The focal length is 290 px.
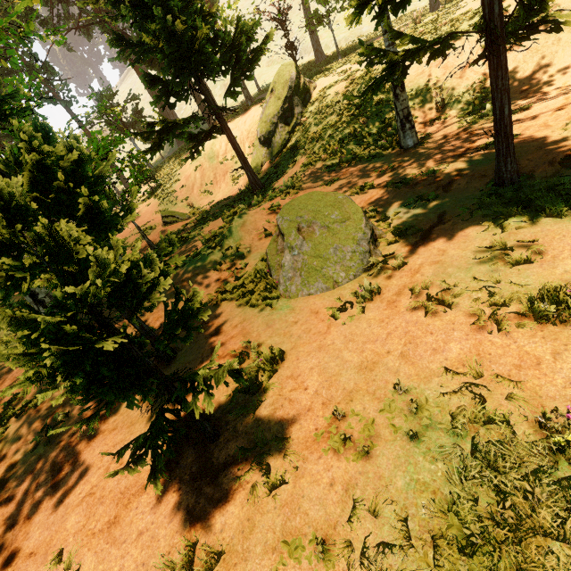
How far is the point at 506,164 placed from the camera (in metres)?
5.71

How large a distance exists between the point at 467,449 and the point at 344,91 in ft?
57.5

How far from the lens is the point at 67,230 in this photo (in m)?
2.75

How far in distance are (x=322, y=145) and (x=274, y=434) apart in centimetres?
1348

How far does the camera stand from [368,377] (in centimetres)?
371

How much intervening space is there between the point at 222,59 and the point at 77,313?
15533mm

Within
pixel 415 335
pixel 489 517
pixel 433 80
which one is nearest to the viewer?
pixel 489 517

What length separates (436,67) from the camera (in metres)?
13.0

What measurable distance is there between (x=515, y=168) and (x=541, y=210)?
135cm

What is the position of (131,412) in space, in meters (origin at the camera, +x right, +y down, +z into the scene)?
(-2.89, 2.38, 5.36)

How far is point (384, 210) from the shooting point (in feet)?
25.1

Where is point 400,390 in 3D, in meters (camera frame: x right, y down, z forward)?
(1.36, 1.24, 3.38)

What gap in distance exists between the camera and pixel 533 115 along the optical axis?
8445mm

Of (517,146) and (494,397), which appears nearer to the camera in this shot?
(494,397)

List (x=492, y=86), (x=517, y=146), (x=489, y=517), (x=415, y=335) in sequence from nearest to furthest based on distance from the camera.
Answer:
(x=489, y=517), (x=415, y=335), (x=492, y=86), (x=517, y=146)

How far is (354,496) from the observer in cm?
271

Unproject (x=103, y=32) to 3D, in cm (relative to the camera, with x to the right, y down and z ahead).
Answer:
(-1893, -2625, 2962)

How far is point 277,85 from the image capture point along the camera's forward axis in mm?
17719

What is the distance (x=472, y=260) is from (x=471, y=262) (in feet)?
0.17

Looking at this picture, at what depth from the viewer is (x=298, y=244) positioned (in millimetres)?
6484

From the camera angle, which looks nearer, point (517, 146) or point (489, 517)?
point (489, 517)

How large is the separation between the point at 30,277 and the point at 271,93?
2033 cm

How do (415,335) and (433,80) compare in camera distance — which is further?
(433,80)
